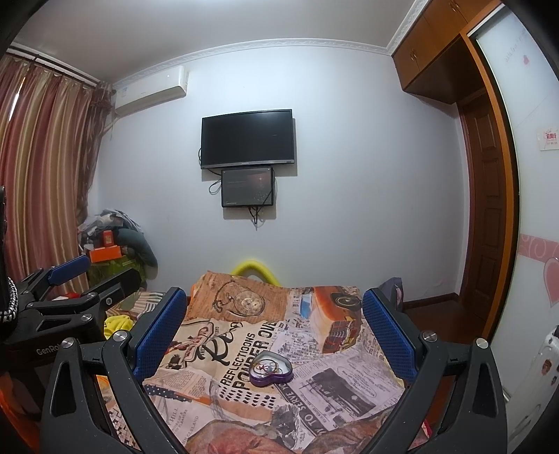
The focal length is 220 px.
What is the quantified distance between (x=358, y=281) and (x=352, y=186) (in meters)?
0.776

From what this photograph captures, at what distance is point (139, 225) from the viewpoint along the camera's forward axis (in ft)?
5.732

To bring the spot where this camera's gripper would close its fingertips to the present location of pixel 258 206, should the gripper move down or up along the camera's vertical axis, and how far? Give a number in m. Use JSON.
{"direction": "up", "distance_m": 0.220}

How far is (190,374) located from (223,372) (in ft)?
0.289

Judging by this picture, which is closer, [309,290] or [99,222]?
[309,290]

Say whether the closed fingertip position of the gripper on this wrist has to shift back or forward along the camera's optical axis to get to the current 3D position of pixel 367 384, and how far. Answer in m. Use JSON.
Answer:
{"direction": "forward", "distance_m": 0.220}

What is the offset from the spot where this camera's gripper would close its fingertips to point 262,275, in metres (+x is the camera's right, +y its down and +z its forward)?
(-0.075, 0.316, 1.553)

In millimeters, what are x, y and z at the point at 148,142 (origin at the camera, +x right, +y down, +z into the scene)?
(-1161, -832, 1660)

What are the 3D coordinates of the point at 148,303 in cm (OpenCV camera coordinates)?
(-74.0, 43.3, 109.0)

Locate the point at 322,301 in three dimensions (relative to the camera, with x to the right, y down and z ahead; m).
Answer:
(0.223, 0.309, 0.897)

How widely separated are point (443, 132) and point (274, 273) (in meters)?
2.102

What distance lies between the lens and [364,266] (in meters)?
1.643

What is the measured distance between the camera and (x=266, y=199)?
5.150 ft

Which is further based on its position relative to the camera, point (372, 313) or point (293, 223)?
point (293, 223)

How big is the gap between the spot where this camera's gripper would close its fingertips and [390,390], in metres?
0.433

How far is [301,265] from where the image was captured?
1.681 m

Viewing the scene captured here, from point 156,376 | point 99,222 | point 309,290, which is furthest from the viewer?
point 99,222

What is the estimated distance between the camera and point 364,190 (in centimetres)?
157.0

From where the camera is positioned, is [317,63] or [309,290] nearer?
[309,290]

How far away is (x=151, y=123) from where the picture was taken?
1637 millimetres

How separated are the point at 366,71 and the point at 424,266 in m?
1.872

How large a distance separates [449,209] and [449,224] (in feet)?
0.443

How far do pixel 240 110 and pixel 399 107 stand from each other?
140.5 centimetres

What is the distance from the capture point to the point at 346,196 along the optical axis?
158.8 cm

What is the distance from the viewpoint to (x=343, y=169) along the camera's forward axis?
5.137 feet

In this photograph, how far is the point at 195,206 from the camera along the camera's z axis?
1.693 metres

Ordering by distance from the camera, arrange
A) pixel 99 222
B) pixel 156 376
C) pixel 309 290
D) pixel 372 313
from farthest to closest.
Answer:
pixel 99 222 > pixel 309 290 > pixel 156 376 > pixel 372 313
